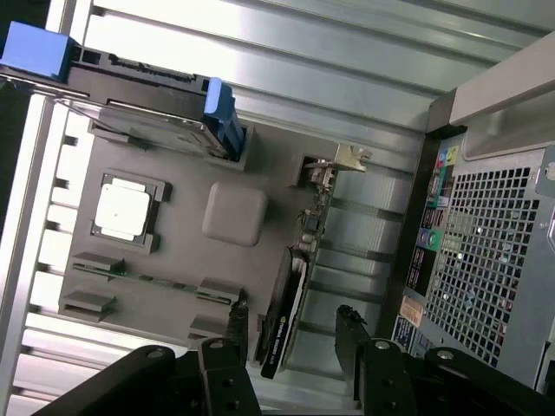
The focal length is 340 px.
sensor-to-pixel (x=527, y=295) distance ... 6.6 inches.
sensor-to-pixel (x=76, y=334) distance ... 12.5 inches.
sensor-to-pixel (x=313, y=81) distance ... 12.3 inches.
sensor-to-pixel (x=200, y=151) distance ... 10.3 inches.
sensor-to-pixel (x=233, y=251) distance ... 12.3 inches.
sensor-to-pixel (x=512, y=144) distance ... 8.4 inches.
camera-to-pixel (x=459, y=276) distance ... 9.0 inches.
